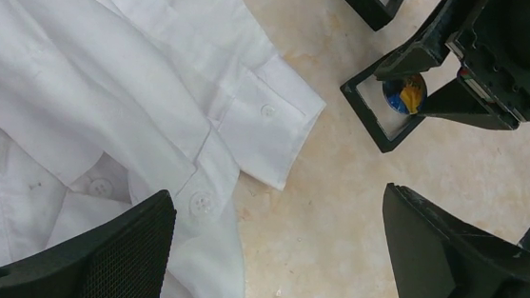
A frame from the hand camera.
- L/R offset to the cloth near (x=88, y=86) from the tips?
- 7.4 centimeters left
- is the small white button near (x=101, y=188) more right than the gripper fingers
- no
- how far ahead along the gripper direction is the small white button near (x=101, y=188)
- 3.3 centimeters
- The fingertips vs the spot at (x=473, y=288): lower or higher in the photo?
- higher
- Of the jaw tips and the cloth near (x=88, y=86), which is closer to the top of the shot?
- the cloth near (x=88, y=86)
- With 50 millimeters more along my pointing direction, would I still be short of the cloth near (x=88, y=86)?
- no
